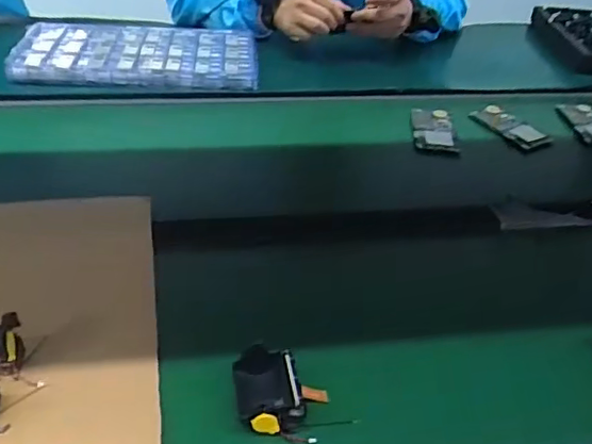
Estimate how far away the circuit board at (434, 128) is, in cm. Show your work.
Opposite edges: (411, 131), (454, 131)
Physical size ≈ 6.9 cm
Size in the image = 454 − 411 = 43 px
Focal length ≈ 600 px
Depth = focal length × physical size / size in the image = 600 × 6.9 / 43 = 96.3 cm
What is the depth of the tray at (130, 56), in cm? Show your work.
Opposite edges: (9, 51), (258, 62)
Physical size ≈ 43.0 cm
Size in the image = √((258 − 9)² + (62 − 51)²) = 249 px
Depth = focal length × physical size / size in the image = 600 × 43.0 / 249 = 103.6 cm
